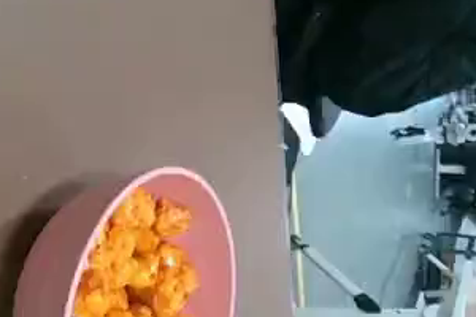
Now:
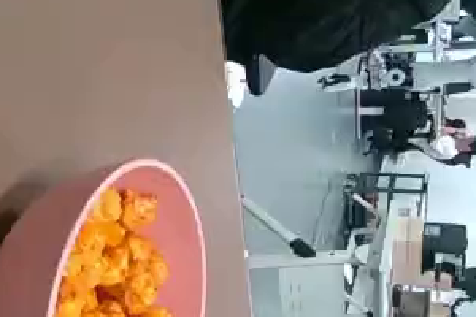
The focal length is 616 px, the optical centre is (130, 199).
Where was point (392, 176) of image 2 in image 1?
[472, 238]
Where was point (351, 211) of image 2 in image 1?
[425, 272]
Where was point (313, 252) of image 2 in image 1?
[378, 309]
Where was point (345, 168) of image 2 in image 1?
[420, 227]
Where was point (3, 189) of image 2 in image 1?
[45, 188]
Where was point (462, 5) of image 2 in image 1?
out of view
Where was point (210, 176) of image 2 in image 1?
[257, 206]
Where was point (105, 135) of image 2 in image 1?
[149, 151]
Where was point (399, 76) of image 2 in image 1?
out of view
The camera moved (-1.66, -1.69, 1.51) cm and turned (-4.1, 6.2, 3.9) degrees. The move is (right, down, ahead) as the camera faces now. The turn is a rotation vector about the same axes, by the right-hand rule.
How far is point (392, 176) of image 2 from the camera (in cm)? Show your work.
In image 1: (472, 238)
Lens distortion: small
Without the rotation = (472, 238) rotated by (4.1, -6.2, -3.9) degrees = (390, 173)
Disparity in y = 173 - 176 = -3 px, too small to triangulate
Depth by eye ≈ 623.3 cm
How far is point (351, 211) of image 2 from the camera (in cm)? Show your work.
In image 1: (425, 272)
Lens distortion: small
Without the rotation = (425, 272) rotated by (4.1, -6.2, -3.9) degrees = (348, 208)
Disparity in x = 348 - 351 = -3 px, too small to triangulate
Depth by eye ≈ 556.4 cm
